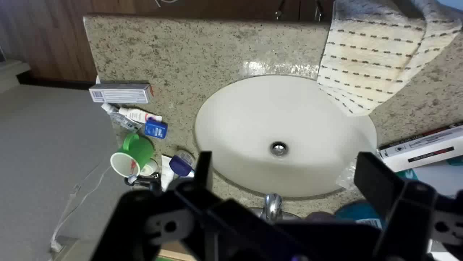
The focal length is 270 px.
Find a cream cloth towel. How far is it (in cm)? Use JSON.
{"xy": [376, 69], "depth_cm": 46.1}
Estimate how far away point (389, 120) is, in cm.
52.9
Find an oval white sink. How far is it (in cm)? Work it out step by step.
Position in the image: (246, 120)
Opposite edges: (194, 123), (376, 149)
Span in the image = √((376 − 194)² + (149 − 123)²) = 184 px
Real span ≈ 41.4 cm
Depth = focal length × real span ÷ span in the image = 270 × 41.4 ÷ 184 = 60.8 cm
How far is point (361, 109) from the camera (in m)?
0.514
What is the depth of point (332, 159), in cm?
62.3
